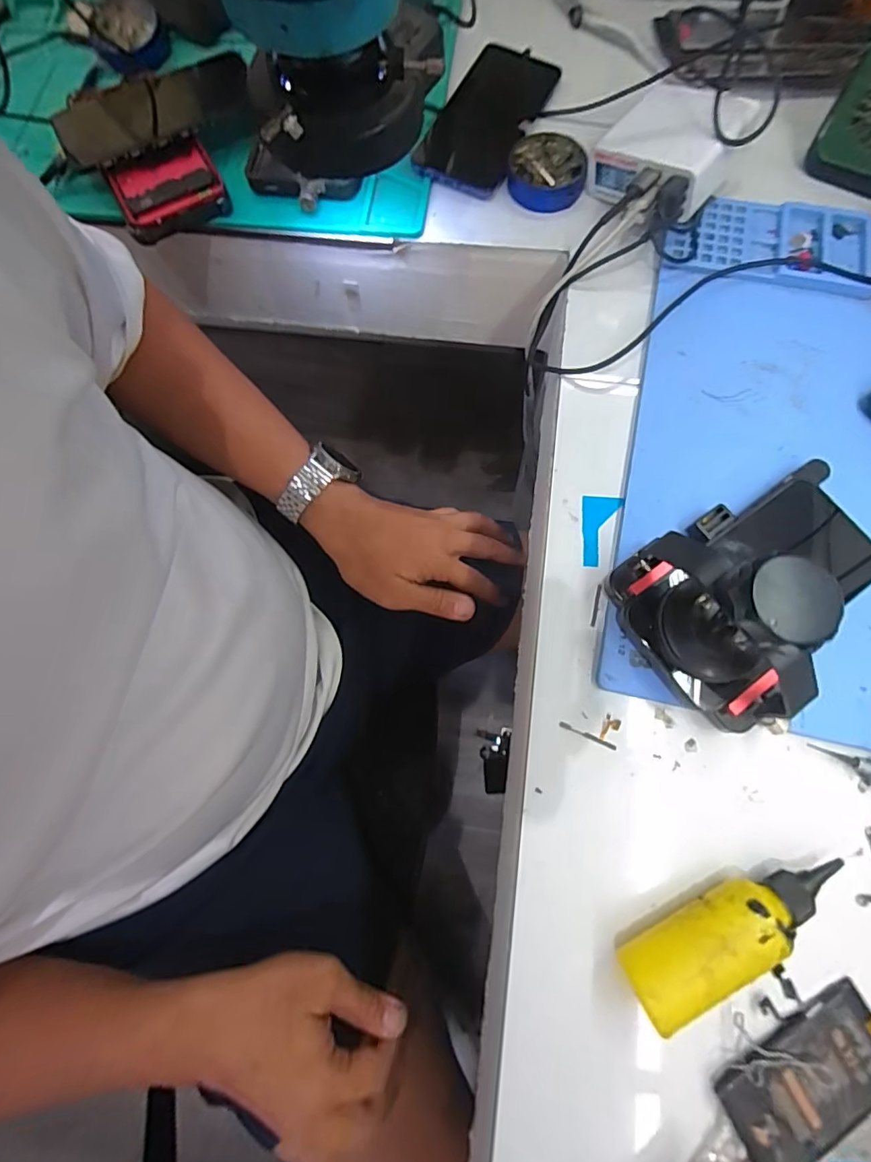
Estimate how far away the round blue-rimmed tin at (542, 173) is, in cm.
41.4
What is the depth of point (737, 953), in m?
0.243
